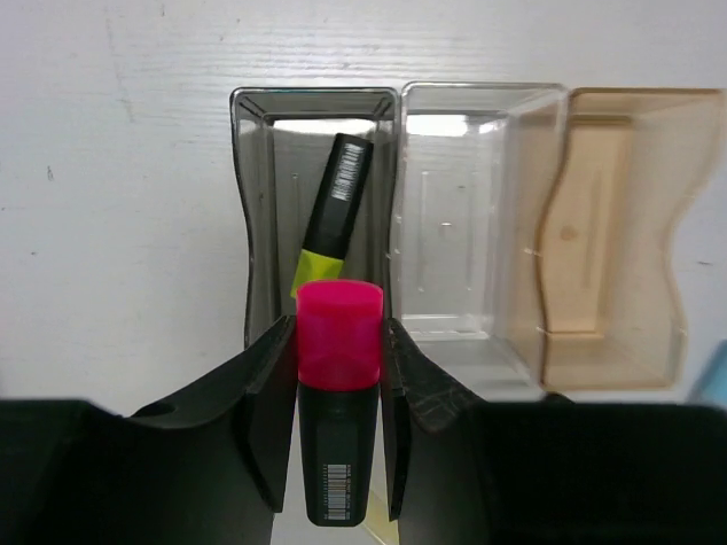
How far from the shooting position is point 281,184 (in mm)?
280

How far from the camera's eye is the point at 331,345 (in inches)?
5.41

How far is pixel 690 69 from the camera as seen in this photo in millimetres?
279

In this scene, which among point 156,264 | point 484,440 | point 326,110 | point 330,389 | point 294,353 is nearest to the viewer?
point 484,440

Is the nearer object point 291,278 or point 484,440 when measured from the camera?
point 484,440

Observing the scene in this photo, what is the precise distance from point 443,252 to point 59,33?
26.3 centimetres

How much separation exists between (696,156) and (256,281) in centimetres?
29.0

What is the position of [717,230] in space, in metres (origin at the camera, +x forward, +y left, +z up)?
(0.304, -0.238, 0.029)

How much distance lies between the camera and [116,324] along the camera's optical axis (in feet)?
0.975

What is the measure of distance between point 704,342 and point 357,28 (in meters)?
0.320

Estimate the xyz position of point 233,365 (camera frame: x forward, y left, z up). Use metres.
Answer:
(0.099, 0.029, -0.021)

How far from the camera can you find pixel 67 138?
26.9 centimetres

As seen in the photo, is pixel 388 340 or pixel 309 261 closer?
pixel 388 340

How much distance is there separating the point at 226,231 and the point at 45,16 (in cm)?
15.6

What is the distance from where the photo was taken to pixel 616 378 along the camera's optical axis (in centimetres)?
32.5

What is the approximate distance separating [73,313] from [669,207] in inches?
15.81

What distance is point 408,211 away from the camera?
0.951 ft

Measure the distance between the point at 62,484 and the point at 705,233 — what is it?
1.226 ft

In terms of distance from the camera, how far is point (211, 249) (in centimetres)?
28.9

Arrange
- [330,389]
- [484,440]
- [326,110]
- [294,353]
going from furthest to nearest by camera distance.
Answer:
[326,110] → [330,389] → [294,353] → [484,440]

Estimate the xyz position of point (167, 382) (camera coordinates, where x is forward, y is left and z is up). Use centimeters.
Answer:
(30.8, 13.6, -7.7)

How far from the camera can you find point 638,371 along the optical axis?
32.5cm

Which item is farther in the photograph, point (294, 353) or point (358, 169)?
point (358, 169)
